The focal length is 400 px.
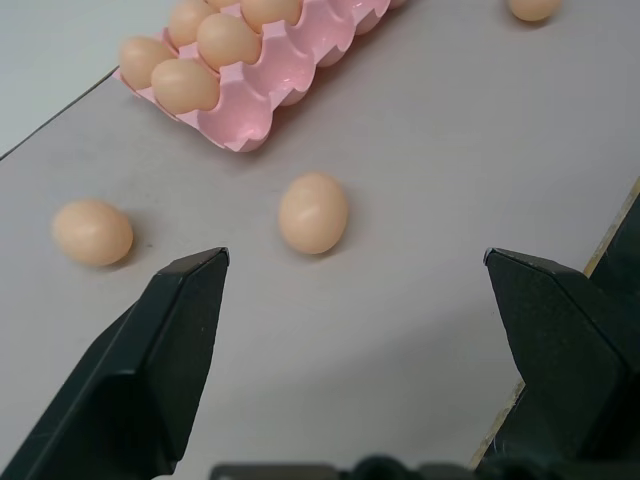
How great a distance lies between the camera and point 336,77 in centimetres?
28.8

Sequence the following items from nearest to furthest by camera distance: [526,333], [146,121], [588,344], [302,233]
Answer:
[588,344], [526,333], [302,233], [146,121]

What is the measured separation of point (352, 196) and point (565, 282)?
168mm

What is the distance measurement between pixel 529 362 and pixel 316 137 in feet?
0.684

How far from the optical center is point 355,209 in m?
0.232

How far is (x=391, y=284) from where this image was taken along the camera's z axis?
0.678 ft

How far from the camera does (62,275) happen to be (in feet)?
0.794

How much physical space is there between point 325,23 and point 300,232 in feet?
0.569

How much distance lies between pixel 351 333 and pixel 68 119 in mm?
283

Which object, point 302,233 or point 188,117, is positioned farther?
point 188,117

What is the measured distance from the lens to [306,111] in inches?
10.87

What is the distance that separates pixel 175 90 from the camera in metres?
0.248

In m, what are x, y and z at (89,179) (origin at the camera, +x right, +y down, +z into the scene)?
(-0.163, -0.044, 0.277)

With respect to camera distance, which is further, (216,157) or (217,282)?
(216,157)

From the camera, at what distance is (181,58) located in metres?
0.274

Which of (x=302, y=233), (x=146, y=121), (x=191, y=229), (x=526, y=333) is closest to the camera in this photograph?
(x=526, y=333)

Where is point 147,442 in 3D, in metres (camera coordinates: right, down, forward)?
(-0.028, 0.033, 0.064)

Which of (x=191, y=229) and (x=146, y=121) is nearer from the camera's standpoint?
(x=191, y=229)

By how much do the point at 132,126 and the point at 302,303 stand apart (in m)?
0.198

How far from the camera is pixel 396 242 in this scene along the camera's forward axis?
0.715 ft

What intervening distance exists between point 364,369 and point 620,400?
0.445ft

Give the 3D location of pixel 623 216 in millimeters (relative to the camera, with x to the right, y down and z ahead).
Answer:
(166, -14, 214)

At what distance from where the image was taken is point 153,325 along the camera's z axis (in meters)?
0.063
